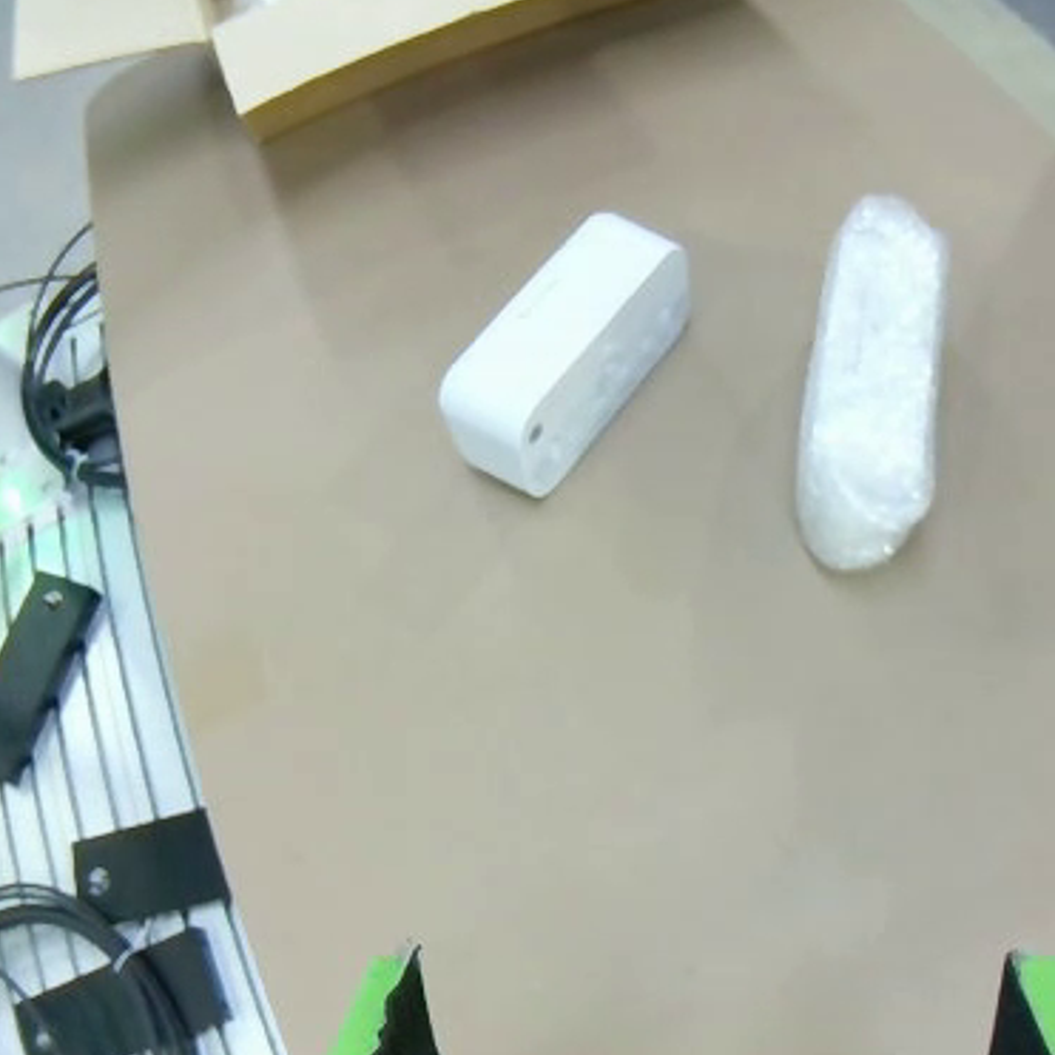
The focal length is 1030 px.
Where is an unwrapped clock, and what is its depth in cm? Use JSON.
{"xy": [567, 351], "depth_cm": 43.7}
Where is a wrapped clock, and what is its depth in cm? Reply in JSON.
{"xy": [871, 385], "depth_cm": 41.1}
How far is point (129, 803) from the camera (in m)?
0.605
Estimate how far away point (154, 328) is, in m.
0.558
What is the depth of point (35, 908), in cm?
55.5
